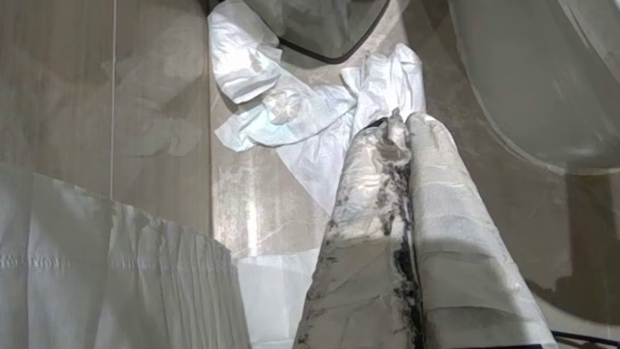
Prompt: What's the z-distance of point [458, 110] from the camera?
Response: 706 mm.

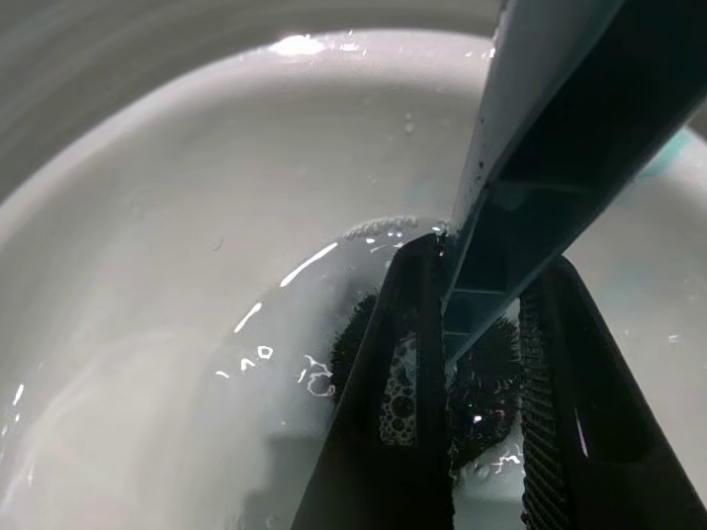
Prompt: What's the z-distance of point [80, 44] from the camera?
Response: 169 mm.

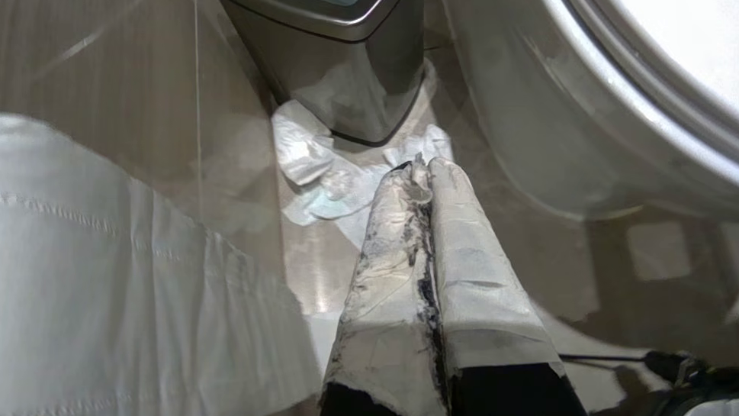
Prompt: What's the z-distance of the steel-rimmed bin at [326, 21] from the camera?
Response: 525 mm.

